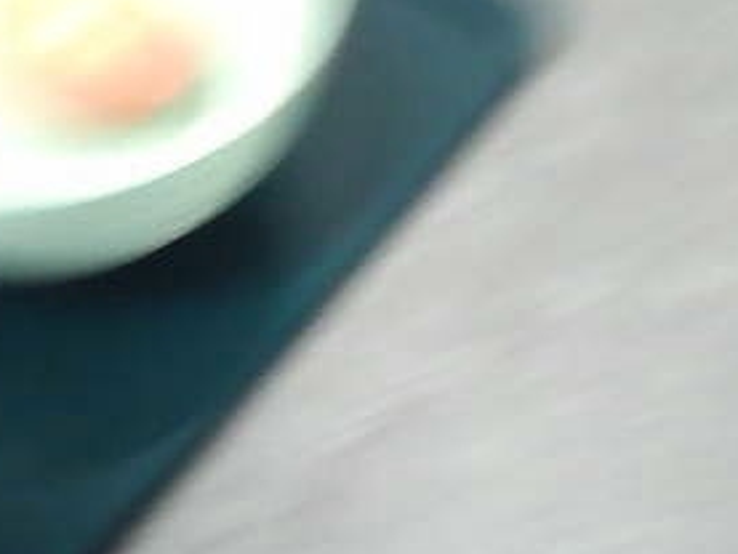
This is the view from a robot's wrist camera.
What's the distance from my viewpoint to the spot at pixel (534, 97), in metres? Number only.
0.364
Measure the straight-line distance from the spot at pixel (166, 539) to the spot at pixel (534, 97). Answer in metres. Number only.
0.174
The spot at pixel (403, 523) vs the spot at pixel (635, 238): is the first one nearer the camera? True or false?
true
